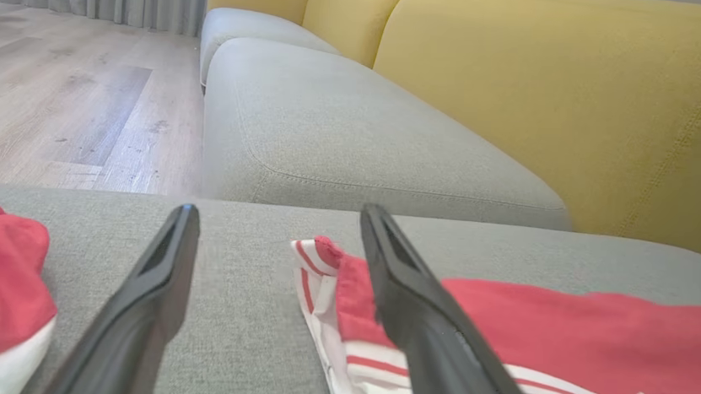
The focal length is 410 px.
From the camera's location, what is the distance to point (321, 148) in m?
0.580

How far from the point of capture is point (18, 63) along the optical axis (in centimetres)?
152.1

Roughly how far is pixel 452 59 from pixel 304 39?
2.576ft

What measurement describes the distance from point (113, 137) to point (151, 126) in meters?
0.185

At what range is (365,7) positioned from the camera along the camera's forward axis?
1.667m

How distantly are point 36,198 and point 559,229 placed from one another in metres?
0.712

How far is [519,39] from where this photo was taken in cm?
94.5

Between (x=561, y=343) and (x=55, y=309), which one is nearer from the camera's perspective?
(x=55, y=309)

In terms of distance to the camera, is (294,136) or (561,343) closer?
(561,343)

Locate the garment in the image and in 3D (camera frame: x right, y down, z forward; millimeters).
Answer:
[623, 360], at (149, 90, 252)

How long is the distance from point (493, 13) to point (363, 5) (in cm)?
80.0

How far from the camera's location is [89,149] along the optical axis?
1.068 m

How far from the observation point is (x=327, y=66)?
1142 millimetres

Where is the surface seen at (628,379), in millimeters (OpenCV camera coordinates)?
(145, 96, 241)

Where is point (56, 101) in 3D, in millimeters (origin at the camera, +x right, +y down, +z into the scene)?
(-1040, -340, 1292)

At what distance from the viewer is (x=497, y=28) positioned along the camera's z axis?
1.014 meters

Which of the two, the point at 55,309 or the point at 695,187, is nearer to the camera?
the point at 55,309

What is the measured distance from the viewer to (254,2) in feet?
7.998
